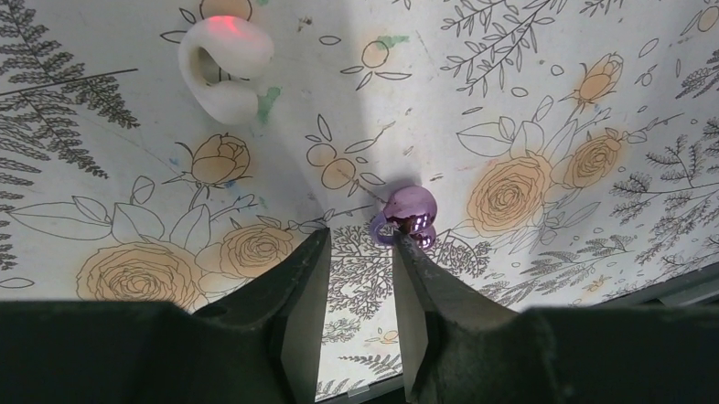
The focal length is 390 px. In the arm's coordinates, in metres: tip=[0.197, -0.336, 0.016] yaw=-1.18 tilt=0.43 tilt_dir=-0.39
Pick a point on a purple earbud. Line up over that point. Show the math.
Purple earbud: pixel (407, 209)
Spot straight below the gripper: (355, 230)
Gap right in the picture ~ 0.017 m
Gap up in the picture ~ 0.012 m
Picture right, in the arm's axes = (cos(yaw), sin(yaw)) = (cos(-1.18), sin(-1.18)) = (0.381, -0.925)
Picture up, in the arm's axes = (-sin(yaw), cos(yaw)) = (0.925, 0.381)
Move = gap right * picture right + gap up * picture up = 0.017 * (0.381, -0.925) + 0.012 * (0.925, 0.381) = (0.018, -0.011) m
Target = tip + move = (0.197, -0.336) + (0.018, -0.011) = (0.215, -0.347) m
Length of the move = sqrt(0.018**2 + (-0.011)**2) = 0.021 m
Lined up before the move (within 0.02 m)? 0.021 >= 0.02, so no
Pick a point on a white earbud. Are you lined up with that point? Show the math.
White earbud: pixel (222, 66)
Spot straight below the gripper: (355, 230)
Gap right in the picture ~ -0.037 m
Gap up in the picture ~ 0.069 m
Picture right, in the arm's axes = (cos(yaw), sin(yaw)) = (cos(-1.18), sin(-1.18)) = (0.381, -0.925)
Picture up, in the arm's axes = (-sin(yaw), cos(yaw)) = (0.925, 0.381)
Move = gap right * picture right + gap up * picture up = -0.037 * (0.381, -0.925) + 0.069 * (0.925, 0.381) = (0.050, 0.061) m
Target = tip + move = (0.197, -0.336) + (0.050, 0.061) = (0.247, -0.275) m
Length of the move = sqrt(0.050**2 + 0.061**2) = 0.079 m
Lined up (within 0.02 m)? 0.079 >= 0.02, so no
